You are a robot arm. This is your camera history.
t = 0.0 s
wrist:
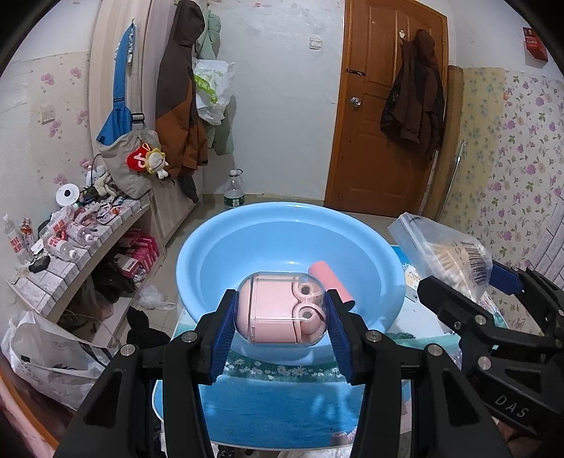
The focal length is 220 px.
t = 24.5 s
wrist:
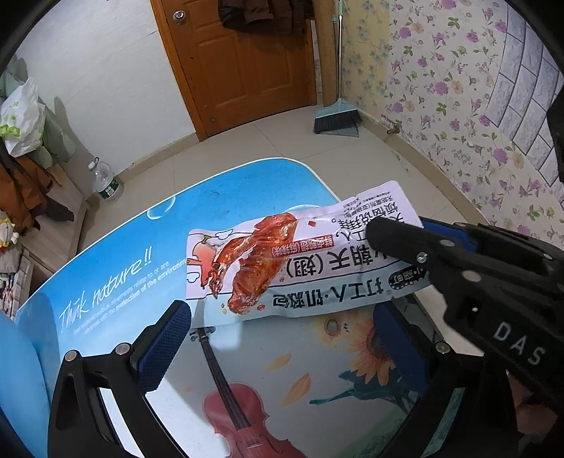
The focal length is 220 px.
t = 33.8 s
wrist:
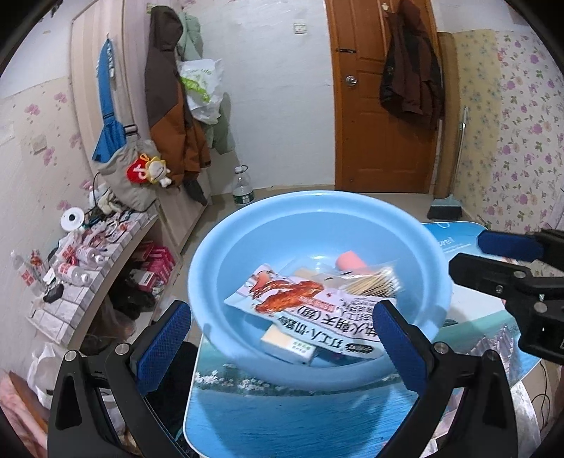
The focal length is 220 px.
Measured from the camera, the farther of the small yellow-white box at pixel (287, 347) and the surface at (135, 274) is the surface at (135, 274).
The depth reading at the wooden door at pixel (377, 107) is 1224 millimeters.
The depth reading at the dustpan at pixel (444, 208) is 1214 millimeters.
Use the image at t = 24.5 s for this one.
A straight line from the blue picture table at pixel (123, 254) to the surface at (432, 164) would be 1154 millimeters long.
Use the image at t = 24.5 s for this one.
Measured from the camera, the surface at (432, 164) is 817 millimeters away.
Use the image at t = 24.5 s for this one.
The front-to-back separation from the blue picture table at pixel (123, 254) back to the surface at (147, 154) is 1018 millimeters.
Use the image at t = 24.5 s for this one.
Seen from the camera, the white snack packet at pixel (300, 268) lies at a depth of 121 millimeters.
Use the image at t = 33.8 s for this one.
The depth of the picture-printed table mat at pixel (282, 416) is 151 millimeters.
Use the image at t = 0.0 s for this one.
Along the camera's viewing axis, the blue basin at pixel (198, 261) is 236 millimeters out.
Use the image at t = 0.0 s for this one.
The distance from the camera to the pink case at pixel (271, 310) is 96 millimeters.
